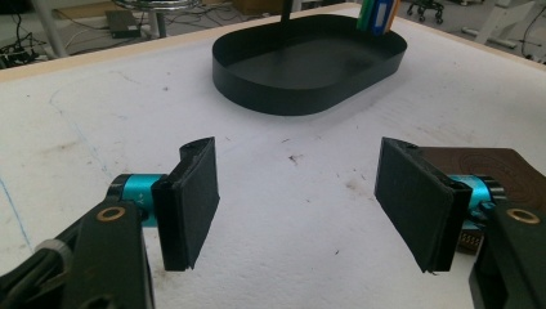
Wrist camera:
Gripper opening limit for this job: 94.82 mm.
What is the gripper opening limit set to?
The gripper opening limit is set to 94.82 mm.

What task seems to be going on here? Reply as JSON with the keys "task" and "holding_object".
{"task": "unclear, the open gripper is over a white tabletop", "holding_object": false}

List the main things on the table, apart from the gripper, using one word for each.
Tray, markers, box

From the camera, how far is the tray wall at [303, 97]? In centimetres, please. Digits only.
26.5

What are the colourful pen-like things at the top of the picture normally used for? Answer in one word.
Writing

